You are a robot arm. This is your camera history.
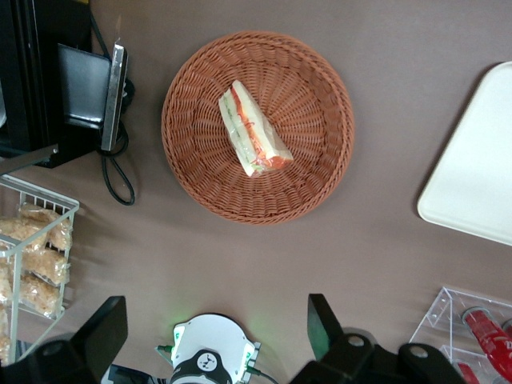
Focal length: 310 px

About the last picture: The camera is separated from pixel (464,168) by 504 mm.
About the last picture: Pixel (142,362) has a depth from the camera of 788 mm.
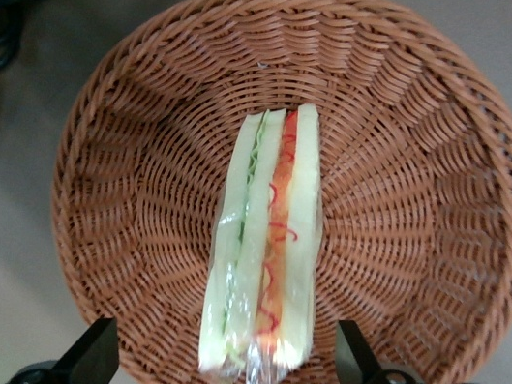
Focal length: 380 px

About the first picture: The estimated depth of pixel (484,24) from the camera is 429 mm.
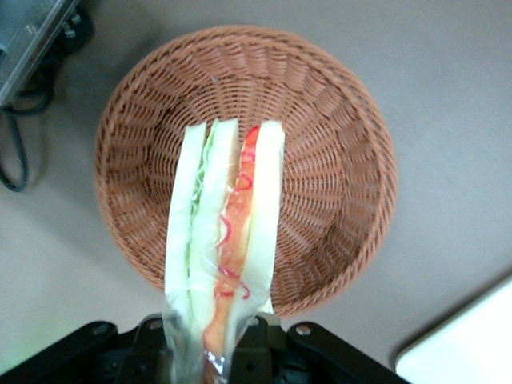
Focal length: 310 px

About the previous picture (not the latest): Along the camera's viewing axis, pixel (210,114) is 258 mm out.
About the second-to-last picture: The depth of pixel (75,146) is 235 mm.
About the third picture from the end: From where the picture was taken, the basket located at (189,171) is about 520 mm away.
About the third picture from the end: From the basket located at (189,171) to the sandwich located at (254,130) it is 156 mm.
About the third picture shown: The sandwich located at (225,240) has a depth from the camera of 116 mm.
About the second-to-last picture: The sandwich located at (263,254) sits 178 mm from the camera.
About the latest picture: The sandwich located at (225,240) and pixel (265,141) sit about 46 mm from each other.
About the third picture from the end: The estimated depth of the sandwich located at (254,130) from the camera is 420 mm.
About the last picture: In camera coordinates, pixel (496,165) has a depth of 317 mm.
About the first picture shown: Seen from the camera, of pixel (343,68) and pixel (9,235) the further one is pixel (9,235).
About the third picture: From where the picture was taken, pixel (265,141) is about 133 mm away.
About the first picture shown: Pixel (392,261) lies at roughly 592 mm from the camera.
